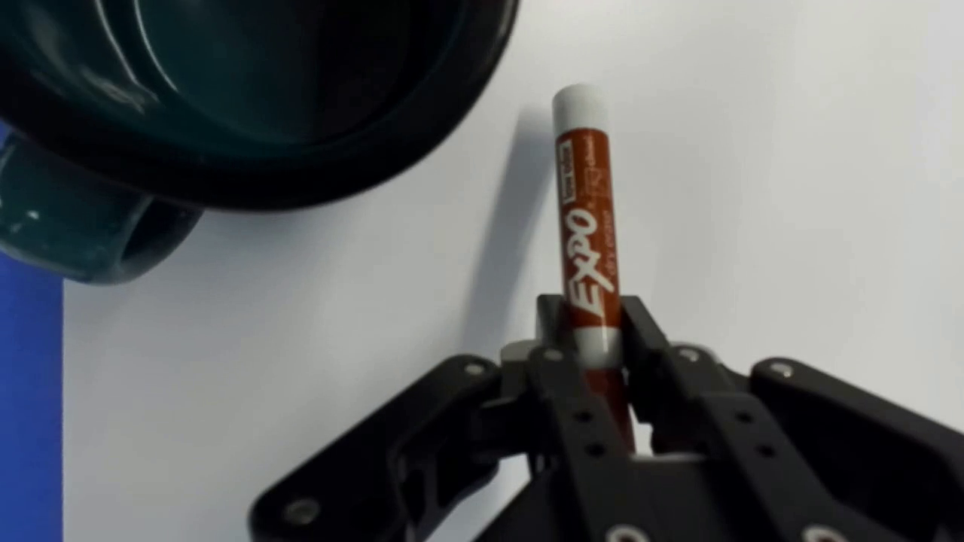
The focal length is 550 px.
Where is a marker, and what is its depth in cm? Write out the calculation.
Pixel: (587, 220)
Edge pixels: (563, 271), (617, 266)
Size in pixels = sqrt((617 - 563)^2 + (271 - 266)^2) = 54 px
Physical size ≈ 1.5 cm
Distance from the camera = focal length * physical size / size in pixels = 550 * 1.5 / 54 = 15.3 cm
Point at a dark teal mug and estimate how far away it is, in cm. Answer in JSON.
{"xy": [276, 129], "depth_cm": 16.9}
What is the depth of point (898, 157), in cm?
23.9
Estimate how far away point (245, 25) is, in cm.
16.2
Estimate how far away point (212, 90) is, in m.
0.16
